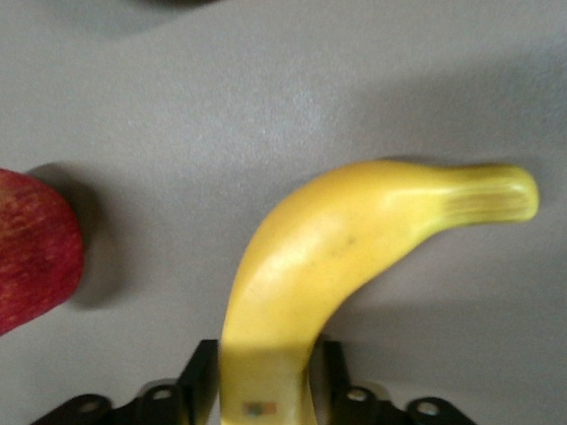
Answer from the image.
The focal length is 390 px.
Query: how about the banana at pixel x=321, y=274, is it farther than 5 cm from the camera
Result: Yep
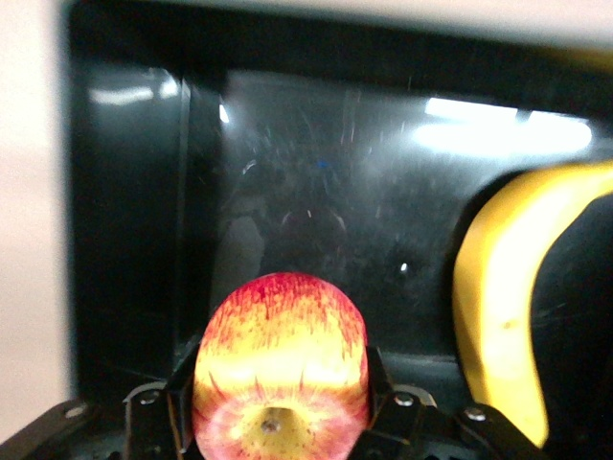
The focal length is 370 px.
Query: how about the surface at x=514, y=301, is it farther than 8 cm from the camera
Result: Yep
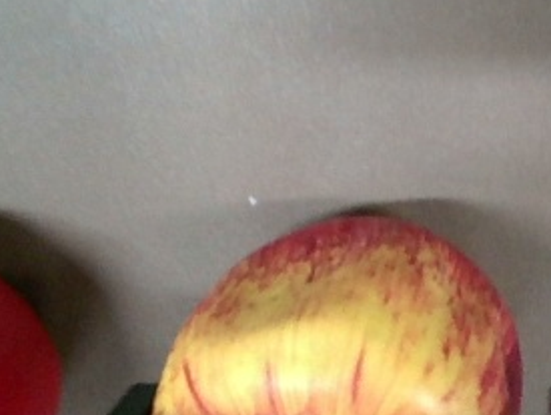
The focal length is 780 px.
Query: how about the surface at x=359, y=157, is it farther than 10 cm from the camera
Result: Yep
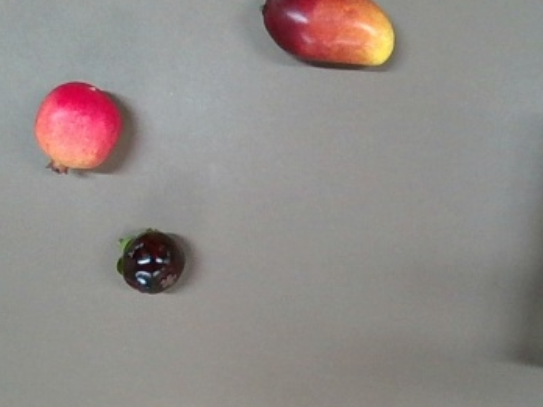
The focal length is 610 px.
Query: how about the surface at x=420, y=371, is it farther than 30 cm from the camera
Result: Yep
